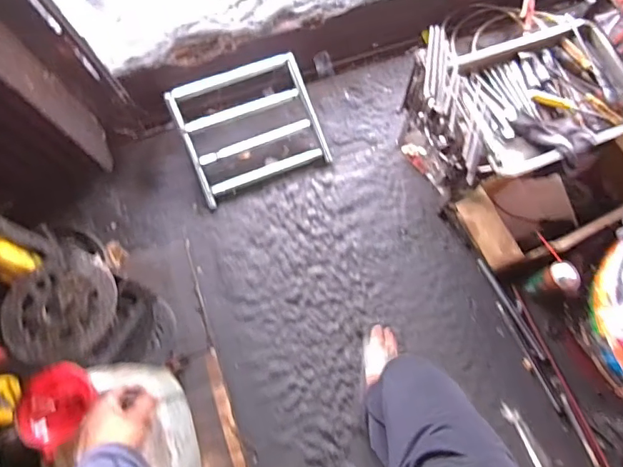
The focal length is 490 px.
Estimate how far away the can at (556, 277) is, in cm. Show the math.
Endpoints: (523, 285), (581, 284)
True size ≈ 14.8 cm
Size in pixels = √((581 - 523)² + (285 - 284)²) = 58 px
Distance from the camera = focal length × true size / size in pixels = 490 × 14.8 / 58 = 125.0 cm
